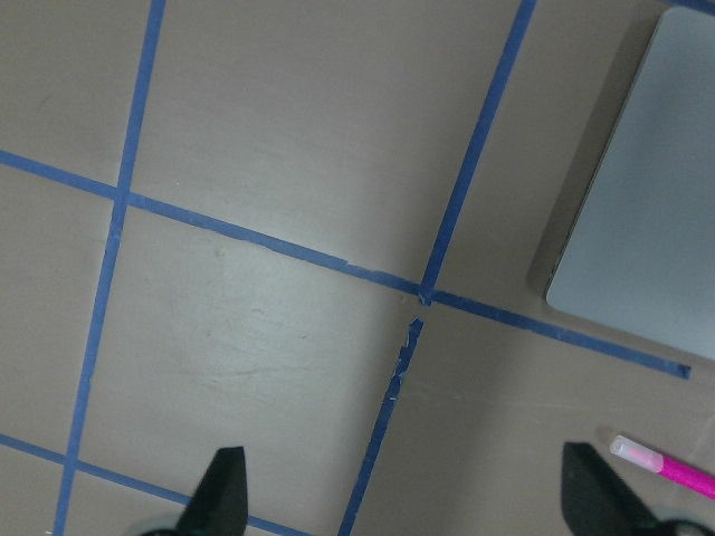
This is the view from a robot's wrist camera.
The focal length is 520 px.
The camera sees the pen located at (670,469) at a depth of 39.3 centimetres.
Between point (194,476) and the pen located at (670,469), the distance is 38.1 centimetres.
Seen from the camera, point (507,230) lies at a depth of 37.6 centimetres.
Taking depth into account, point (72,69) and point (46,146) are 6.1 centimetres apart.
